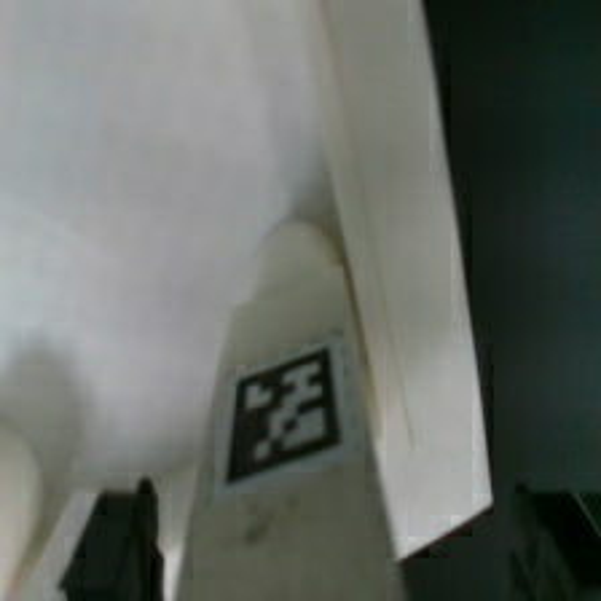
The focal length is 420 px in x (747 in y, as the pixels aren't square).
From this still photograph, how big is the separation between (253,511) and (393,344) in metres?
0.06

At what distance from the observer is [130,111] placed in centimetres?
12.5

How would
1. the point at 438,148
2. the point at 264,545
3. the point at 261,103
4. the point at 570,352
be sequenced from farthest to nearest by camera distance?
the point at 570,352, the point at 261,103, the point at 438,148, the point at 264,545

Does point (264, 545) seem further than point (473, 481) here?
No

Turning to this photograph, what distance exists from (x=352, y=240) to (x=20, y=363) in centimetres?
11.5

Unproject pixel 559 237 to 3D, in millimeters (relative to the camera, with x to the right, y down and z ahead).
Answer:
(84, -11, 140)

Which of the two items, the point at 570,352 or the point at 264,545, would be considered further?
the point at 570,352

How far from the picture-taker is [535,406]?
155mm

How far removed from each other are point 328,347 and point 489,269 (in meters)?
0.08

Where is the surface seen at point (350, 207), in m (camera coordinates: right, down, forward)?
(0.011, -0.012, 0.106)

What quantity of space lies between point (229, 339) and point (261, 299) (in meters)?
0.02

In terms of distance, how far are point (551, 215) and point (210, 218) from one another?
11.0 centimetres

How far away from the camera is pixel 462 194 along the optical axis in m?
0.14

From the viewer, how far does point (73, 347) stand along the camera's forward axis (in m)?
0.14

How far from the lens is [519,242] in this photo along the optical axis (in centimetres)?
14.0

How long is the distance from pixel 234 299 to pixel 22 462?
0.08 metres

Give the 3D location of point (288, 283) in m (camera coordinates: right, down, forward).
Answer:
(-0.004, -0.002, 0.112)

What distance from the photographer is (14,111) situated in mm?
124

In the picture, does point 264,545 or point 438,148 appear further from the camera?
point 438,148

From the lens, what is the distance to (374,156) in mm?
104

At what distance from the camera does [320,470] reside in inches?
2.75

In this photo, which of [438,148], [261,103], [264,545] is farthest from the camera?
[261,103]

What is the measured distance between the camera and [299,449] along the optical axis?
0.243 feet
